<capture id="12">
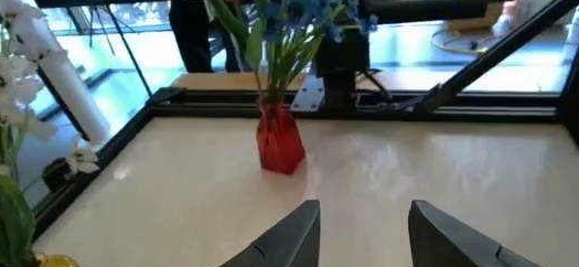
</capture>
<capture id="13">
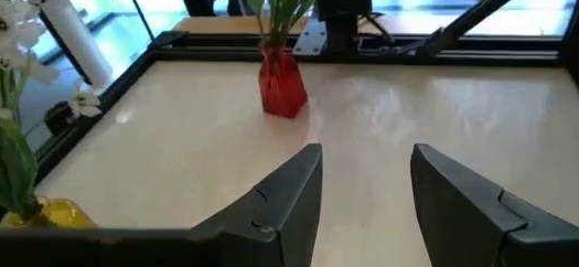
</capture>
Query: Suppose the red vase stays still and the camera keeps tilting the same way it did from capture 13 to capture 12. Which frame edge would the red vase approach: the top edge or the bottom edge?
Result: the bottom edge
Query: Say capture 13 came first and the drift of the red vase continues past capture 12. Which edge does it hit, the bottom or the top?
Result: the bottom
